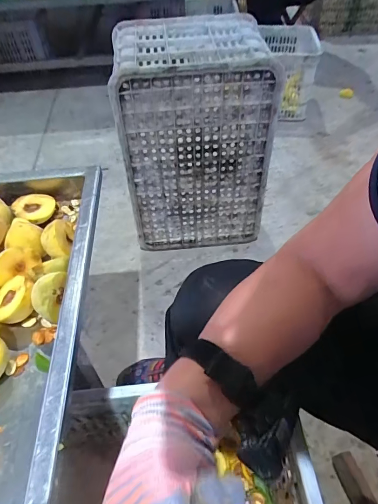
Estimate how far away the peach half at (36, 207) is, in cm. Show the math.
Opposite edges: (10, 207), (56, 207)
Real span ≈ 7.2 cm
Span in the image = 56 - 10 = 46 px
Focal length ≈ 360 px
Distance = focal length * real span / span in the image = 360 * 7.2 / 46 = 56.3 cm
